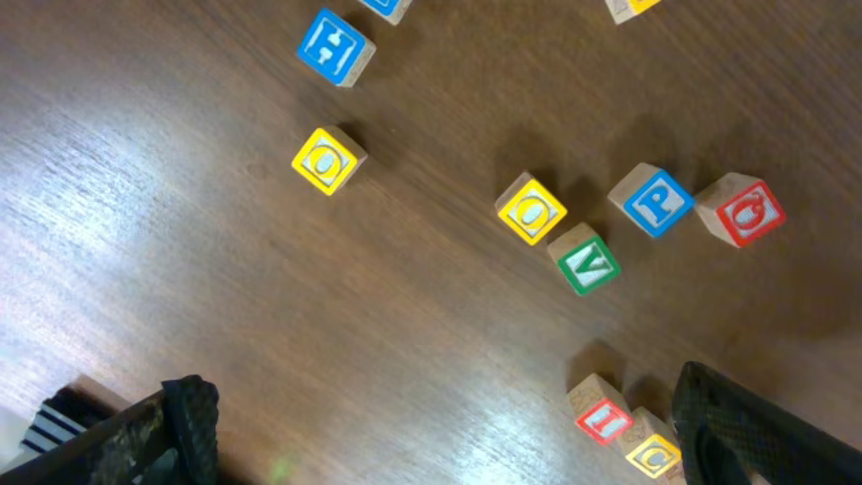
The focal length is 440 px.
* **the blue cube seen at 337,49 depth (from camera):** 10 inches
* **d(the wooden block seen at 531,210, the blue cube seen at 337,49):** 6 inches
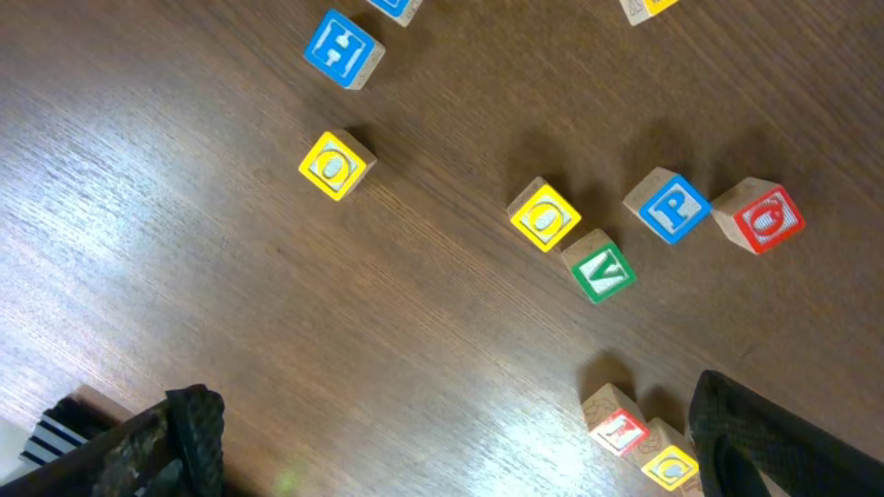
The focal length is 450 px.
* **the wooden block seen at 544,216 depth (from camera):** 10 inches
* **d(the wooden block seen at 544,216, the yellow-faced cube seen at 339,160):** 5 inches
